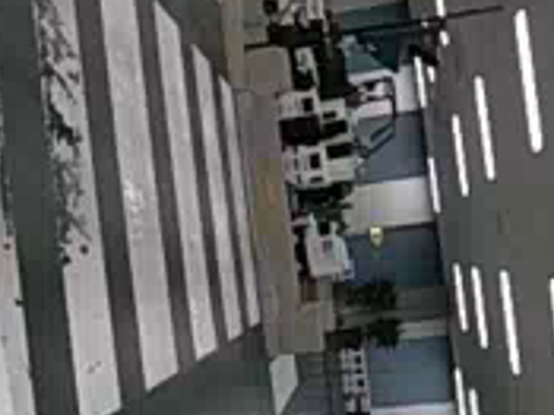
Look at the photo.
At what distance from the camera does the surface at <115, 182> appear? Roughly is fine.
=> Looks like 3.1 m.
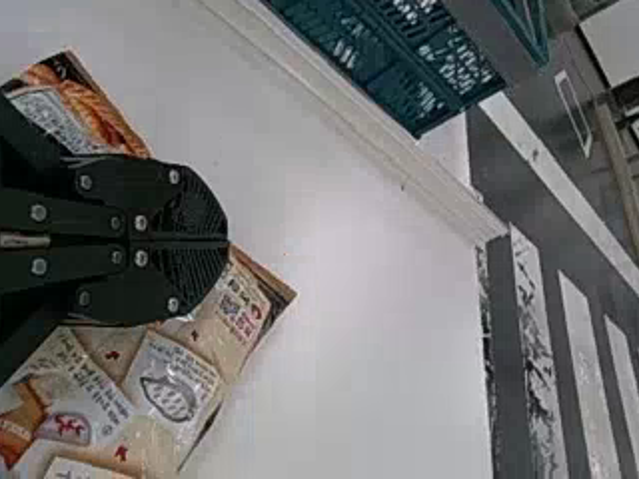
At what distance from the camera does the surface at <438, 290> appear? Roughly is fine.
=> Looks like 0.4 m.
